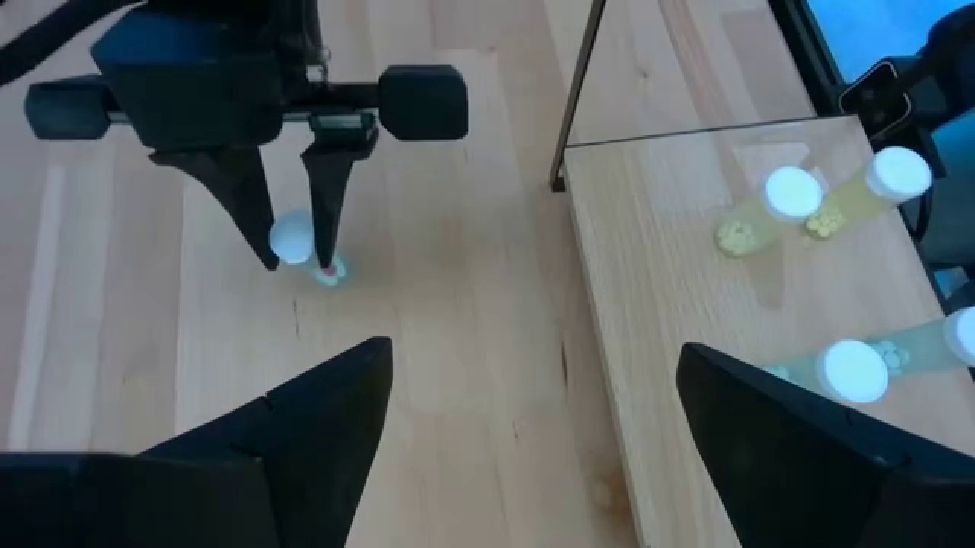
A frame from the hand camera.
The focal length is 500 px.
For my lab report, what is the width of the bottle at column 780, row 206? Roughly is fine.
approximately 24 mm
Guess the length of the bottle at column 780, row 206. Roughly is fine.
approximately 63 mm
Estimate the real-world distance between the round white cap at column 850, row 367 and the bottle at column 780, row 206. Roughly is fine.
approximately 77 mm
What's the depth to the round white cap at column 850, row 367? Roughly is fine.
approximately 206 mm
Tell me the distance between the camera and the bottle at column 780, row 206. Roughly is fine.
approximately 229 mm
